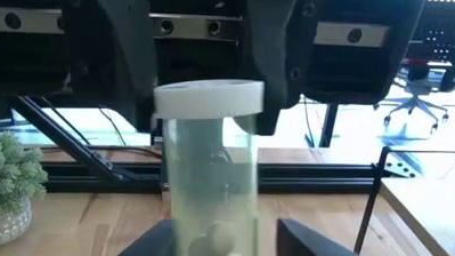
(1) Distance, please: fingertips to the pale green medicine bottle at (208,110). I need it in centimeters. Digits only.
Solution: 3.7
